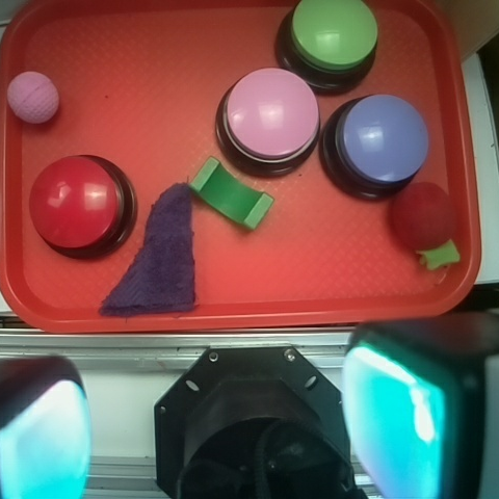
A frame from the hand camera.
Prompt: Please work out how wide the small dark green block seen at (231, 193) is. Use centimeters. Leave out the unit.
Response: 3.1

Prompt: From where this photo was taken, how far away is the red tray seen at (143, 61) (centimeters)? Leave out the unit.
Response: 29.3

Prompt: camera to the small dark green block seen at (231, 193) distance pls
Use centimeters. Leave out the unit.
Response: 27.9

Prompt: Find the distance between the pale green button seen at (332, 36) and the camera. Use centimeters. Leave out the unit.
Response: 26.6

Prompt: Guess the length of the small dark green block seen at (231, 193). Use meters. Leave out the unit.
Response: 0.060

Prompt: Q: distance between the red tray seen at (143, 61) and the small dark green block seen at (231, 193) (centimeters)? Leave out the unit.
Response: 14.2

